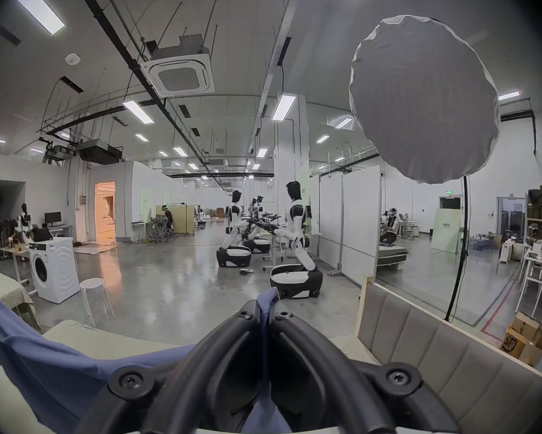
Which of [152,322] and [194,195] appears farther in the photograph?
[194,195]

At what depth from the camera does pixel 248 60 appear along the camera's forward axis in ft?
13.220

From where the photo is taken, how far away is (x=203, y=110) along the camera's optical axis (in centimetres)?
631.9

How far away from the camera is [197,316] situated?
191.1cm

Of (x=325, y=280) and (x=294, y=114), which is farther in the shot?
(x=294, y=114)

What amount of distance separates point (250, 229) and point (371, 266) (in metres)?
3.687

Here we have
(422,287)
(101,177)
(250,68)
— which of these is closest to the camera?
(422,287)

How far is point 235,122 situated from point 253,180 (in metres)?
2.611

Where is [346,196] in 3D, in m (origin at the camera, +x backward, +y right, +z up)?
(-3.075, 1.311, 0.365)

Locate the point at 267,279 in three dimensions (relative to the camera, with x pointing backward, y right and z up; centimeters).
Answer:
(-315.3, -5.9, -108.5)

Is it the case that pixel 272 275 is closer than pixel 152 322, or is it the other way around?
pixel 152 322

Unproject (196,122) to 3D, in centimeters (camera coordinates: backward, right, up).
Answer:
(-688.1, -309.1, 402.5)

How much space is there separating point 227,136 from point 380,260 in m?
7.627

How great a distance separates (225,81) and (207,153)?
12.097 feet

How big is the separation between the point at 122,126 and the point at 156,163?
243.6 centimetres

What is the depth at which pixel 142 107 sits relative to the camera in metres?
3.052

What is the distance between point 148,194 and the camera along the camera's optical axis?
6.773 metres

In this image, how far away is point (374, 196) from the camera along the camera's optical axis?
2.322 m

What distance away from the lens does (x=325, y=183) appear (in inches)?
154.94

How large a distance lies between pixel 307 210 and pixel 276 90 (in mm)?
5249

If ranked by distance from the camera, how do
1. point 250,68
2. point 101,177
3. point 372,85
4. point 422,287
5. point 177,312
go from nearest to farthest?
point 372,85 < point 177,312 < point 422,287 < point 250,68 < point 101,177

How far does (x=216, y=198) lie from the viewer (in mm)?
7652

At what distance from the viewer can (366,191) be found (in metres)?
2.516
